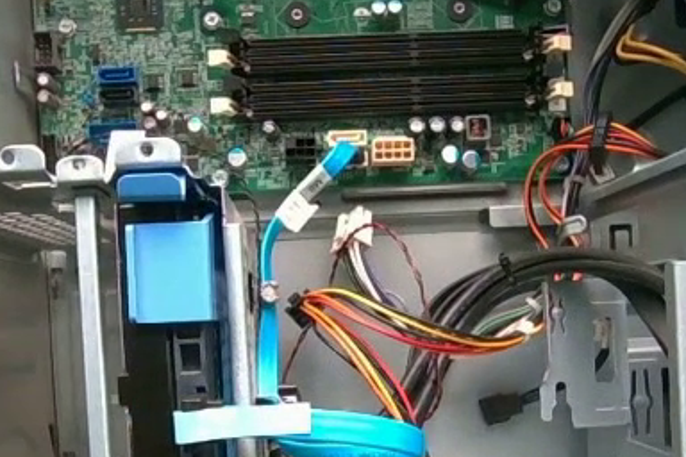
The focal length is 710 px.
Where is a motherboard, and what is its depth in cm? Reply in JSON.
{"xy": [259, 29], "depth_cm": 32.3}
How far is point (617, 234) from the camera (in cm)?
30.5
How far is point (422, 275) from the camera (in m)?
0.34
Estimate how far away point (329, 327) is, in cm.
28.7
